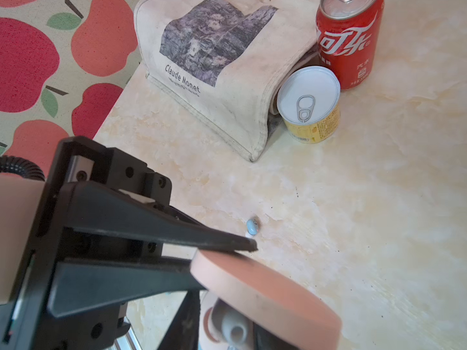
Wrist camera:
Is the yellow can more than 3 centimeters wide, edge to edge? Answer: yes
